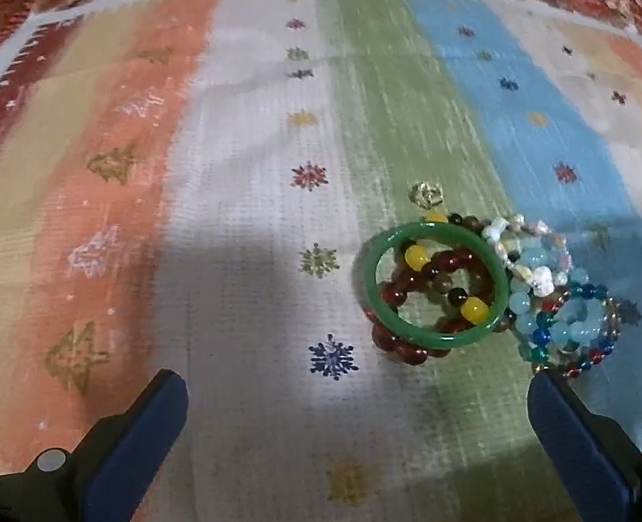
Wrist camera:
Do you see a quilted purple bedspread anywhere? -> Nope
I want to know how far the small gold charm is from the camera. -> 25.3 cm
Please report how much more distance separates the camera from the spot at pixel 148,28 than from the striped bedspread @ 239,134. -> 9.7 cm
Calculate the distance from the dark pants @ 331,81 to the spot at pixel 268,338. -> Can't see any dark pants
